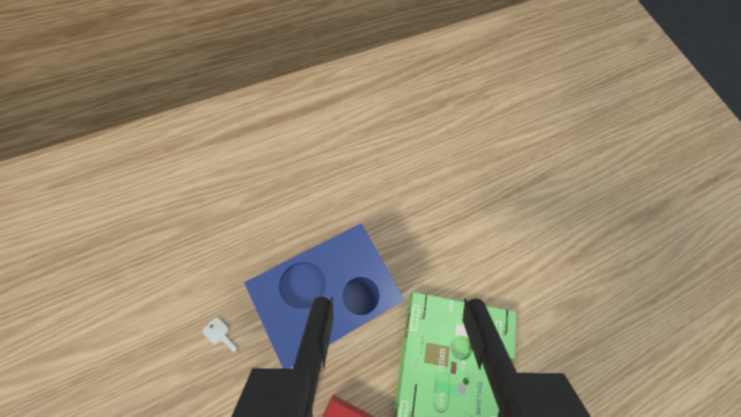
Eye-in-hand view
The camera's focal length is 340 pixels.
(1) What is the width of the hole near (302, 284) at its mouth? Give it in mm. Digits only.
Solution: 46
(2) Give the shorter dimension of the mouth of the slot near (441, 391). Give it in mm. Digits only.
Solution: 18
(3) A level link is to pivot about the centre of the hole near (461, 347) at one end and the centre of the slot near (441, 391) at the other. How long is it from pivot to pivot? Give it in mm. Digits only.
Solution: 50
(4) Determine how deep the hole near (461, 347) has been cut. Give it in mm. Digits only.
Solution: 11
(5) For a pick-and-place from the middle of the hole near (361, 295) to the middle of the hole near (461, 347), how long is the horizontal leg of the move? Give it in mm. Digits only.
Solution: 130
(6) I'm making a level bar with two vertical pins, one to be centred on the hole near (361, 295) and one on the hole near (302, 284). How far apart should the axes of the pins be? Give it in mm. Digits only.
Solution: 59
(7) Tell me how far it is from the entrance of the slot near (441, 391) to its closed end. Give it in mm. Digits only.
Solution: 4
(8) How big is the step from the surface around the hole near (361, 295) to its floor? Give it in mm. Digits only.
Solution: 44
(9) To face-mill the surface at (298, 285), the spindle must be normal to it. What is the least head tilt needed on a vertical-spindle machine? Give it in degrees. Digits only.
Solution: 0
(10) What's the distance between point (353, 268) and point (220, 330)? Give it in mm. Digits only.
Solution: 166
